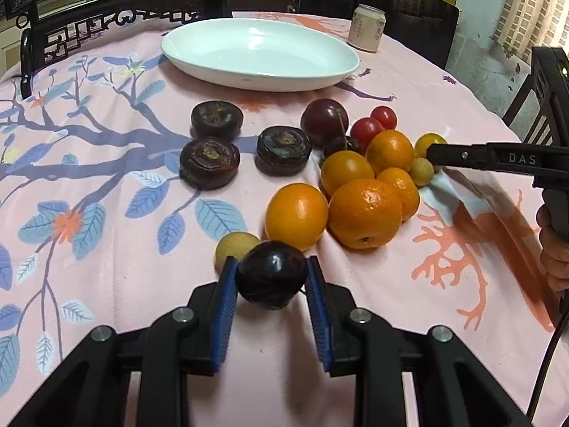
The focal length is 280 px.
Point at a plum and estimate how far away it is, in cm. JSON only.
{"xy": [271, 274], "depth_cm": 10.3}
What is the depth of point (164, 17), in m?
0.399
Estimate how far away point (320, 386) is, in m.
0.108
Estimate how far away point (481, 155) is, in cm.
15.7
